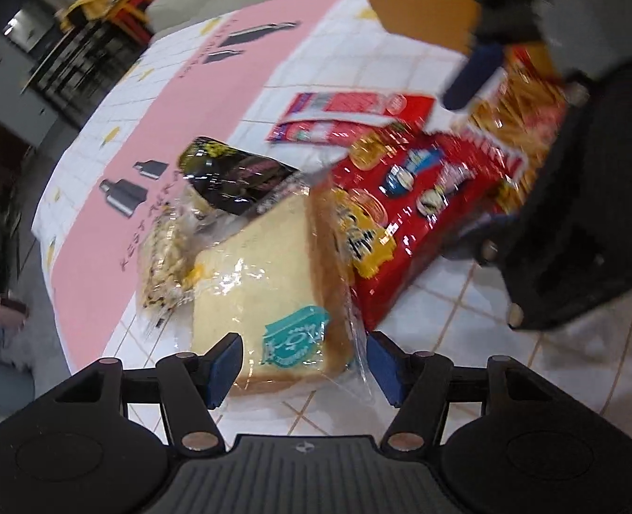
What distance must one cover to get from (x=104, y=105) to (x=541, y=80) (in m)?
0.945

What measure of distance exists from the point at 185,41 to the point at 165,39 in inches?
7.89

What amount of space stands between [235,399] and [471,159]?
0.643ft

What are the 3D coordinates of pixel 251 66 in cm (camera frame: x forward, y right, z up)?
(38.7, -7.9, 23.9)

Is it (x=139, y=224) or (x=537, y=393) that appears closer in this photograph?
(x=537, y=393)

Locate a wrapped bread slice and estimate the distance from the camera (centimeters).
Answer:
[276,292], 17.3 centimeters

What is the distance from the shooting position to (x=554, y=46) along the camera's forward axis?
7.2 centimetres

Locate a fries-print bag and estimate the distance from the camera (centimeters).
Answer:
[523, 116], 14.9 centimeters

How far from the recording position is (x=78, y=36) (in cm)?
225.9

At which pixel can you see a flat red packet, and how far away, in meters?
[349, 116], 0.250 meters

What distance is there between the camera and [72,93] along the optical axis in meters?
3.263

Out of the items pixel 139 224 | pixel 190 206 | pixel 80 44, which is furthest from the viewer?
pixel 80 44

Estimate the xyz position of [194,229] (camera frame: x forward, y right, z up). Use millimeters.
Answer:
(254, -92, 21)

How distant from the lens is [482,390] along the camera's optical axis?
8.6 cm

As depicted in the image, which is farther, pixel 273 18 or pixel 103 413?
pixel 273 18

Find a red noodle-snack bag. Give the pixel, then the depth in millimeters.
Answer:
[415,206], 172 millimeters

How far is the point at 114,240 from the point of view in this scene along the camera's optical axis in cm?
36.8

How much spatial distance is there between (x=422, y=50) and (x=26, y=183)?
4672 millimetres

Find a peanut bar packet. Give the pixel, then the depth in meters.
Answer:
(166, 248), 0.241 meters

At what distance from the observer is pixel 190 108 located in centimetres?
41.7

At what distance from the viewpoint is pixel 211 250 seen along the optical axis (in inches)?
9.14

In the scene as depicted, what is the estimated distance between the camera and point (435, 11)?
8.46 inches

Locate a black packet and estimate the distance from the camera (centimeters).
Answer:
(239, 175), 23.8 centimeters
